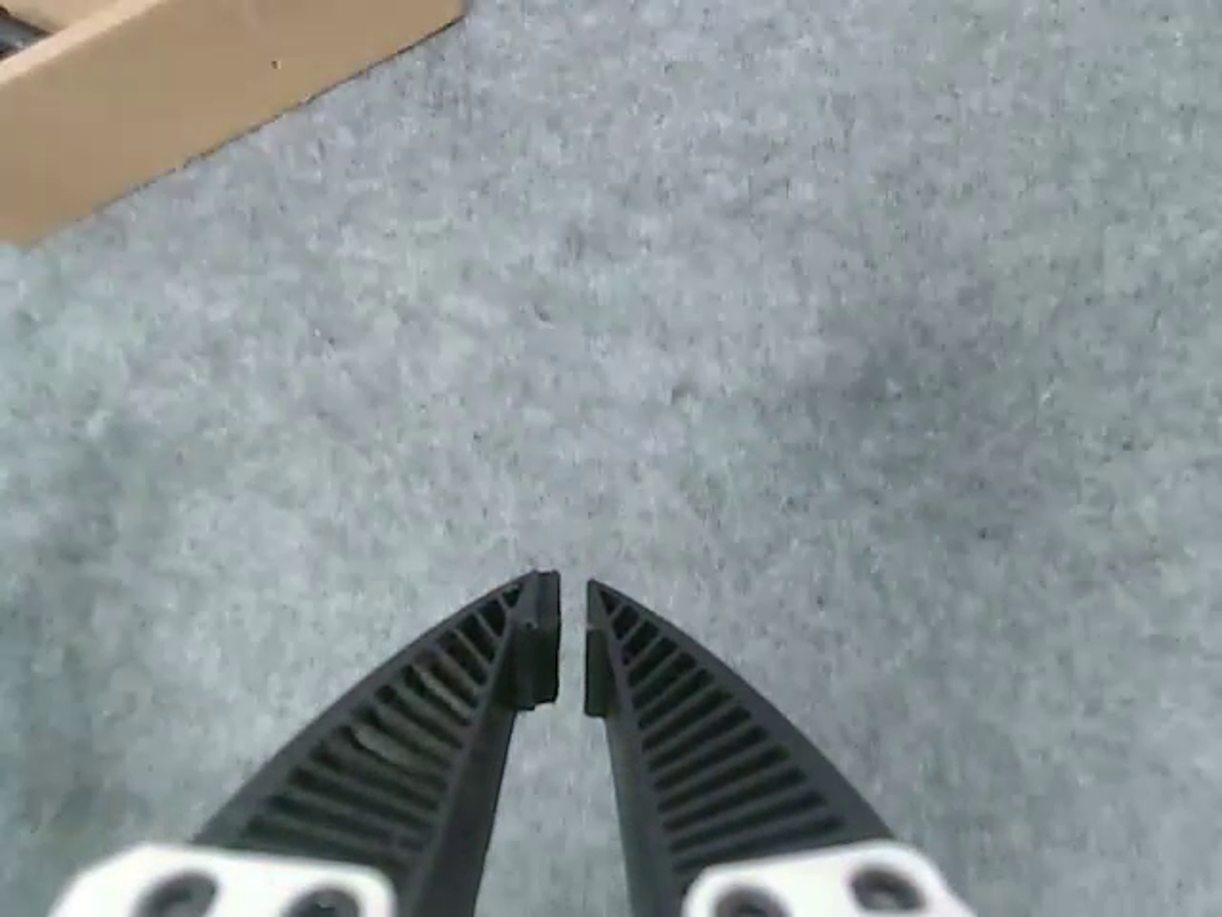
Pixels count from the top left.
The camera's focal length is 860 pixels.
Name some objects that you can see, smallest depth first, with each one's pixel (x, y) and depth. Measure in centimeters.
1. black object: [401, 776]; 9.0 cm
2. brown cardboard box: [121, 94]; 27.2 cm

